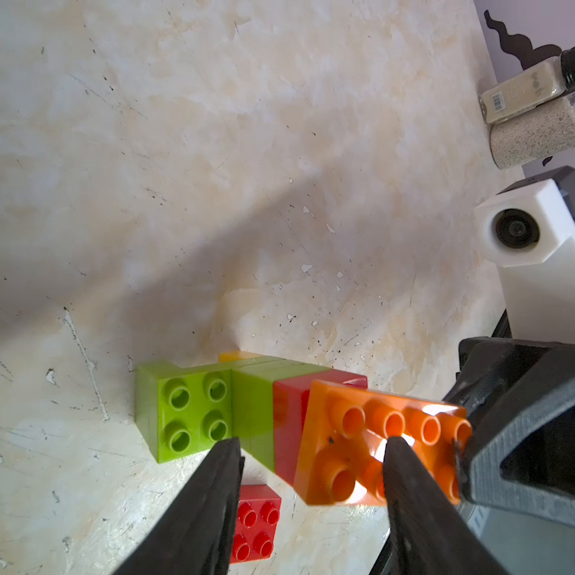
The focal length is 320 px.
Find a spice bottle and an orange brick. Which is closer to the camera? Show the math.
Spice bottle: pixel (556, 76), depth ≈ 38.6 cm
Orange brick: pixel (351, 418), depth ≈ 9.7 cm
Depths: 9.7 < 38.6
Closer: orange brick
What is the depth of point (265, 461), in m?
0.129
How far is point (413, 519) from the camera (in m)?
0.070
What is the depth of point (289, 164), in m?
0.249
